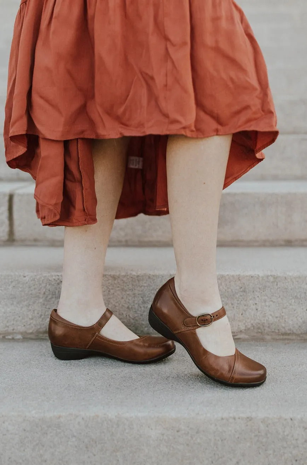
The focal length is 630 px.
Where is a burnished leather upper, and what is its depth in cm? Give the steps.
Pixel: (106, 344)
Edge pixels: (48, 328), (173, 349)
Size in pixels = sqrt((173 - 48)^2 + (349 - 328)^2) = 127 px
Physical size: about 24.3 cm
Depth = focal length * physical size / size in pixels = 630 * 24.3 / 127 = 120.5 cm
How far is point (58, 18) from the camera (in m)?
1.084
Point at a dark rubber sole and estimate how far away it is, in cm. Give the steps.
Pixel: (96, 353)
Edge pixels: (52, 350), (173, 353)
Size in pixels = sqrt((173 - 52)^2 + (353 - 350)^2) = 121 px
Physical size: about 23.4 cm
Depth = focal length * physical size / size in pixels = 630 * 23.4 / 121 = 121.8 cm
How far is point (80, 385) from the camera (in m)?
1.121
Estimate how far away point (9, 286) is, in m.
1.342
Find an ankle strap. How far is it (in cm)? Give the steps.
Pixel: (203, 319)
Edge pixels: (184, 326), (225, 312)
Size in pixels = sqrt((225 - 184)^2 + (326 - 312)^2) = 43 px
Physical size: about 7.9 cm
Depth = focal length * physical size / size in pixels = 630 * 7.9 / 43 = 115.7 cm
